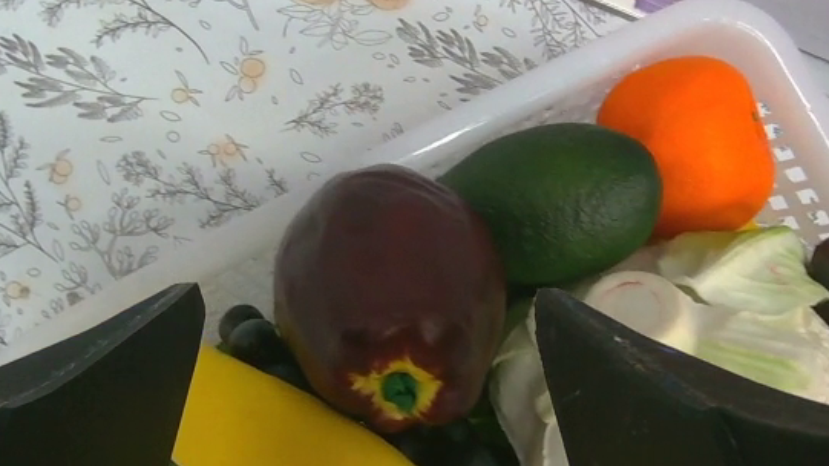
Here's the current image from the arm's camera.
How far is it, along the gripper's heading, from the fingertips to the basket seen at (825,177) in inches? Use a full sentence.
Depth-wise, along the approach, the basket seen at (825,177) lies in front of the fingers by 3.5 in.

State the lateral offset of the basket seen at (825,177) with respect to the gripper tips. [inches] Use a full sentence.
Compared with the fingertips, the basket seen at (825,177) sits off to the side by 7.3 in to the right.

